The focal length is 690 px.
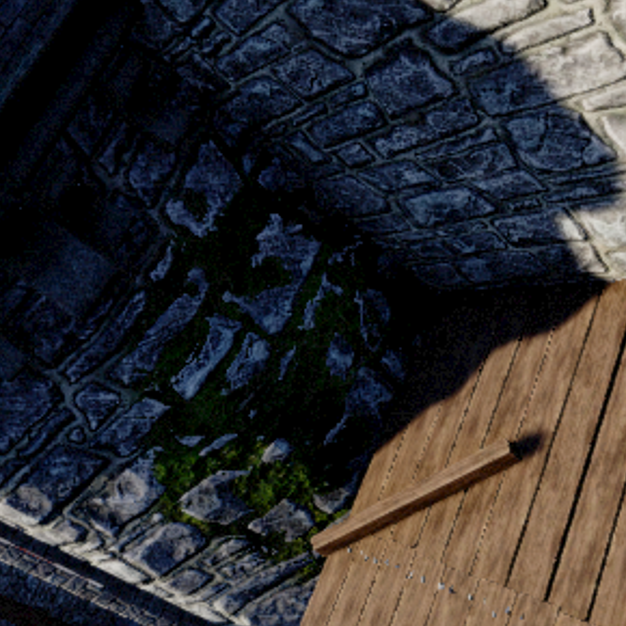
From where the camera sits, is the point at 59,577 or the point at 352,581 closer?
the point at 352,581

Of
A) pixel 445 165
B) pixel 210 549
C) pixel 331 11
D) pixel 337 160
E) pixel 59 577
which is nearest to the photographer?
pixel 331 11

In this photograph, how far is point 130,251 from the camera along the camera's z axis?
5.35 m

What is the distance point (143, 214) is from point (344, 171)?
179 centimetres

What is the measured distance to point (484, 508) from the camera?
5.63m

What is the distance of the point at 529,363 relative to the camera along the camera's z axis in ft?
20.0

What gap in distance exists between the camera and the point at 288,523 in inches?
279

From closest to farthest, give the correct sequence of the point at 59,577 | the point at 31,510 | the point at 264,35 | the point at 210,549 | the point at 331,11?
1. the point at 331,11
2. the point at 264,35
3. the point at 31,510
4. the point at 210,549
5. the point at 59,577

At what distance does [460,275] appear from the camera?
6.89 m

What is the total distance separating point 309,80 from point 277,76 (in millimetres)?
271

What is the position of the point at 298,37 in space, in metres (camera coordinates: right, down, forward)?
(-0.13, -1.91, 4.74)

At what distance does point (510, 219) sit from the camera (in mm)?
5750

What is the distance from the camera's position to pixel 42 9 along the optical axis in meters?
4.45

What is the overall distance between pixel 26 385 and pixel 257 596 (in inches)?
149

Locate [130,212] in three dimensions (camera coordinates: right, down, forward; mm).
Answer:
(-1491, -815, 5356)

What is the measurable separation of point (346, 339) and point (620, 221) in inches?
98.6

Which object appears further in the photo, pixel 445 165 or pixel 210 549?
pixel 210 549

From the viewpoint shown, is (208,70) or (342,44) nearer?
(342,44)

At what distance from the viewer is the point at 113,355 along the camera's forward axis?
5.52m

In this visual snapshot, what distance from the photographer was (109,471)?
6309 millimetres

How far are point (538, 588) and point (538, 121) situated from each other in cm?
308

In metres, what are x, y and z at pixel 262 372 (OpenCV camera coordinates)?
(-0.49, 0.51, 6.12)

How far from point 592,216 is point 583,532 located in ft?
7.15
